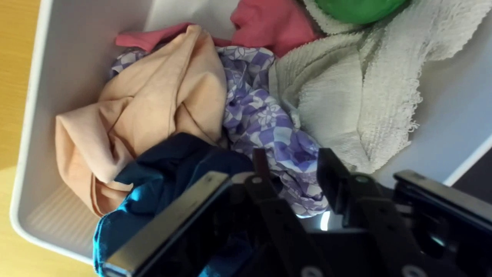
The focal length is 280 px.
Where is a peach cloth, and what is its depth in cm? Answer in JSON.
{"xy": [165, 92], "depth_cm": 24.5}
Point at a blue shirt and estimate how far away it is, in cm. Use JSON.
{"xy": [176, 166], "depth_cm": 24.4}
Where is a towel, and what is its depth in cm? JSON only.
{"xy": [338, 107], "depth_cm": 25.6}
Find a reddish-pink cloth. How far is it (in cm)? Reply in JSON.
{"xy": [273, 25], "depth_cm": 27.4}
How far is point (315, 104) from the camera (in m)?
0.258
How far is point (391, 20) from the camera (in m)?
0.240
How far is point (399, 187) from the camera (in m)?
0.121
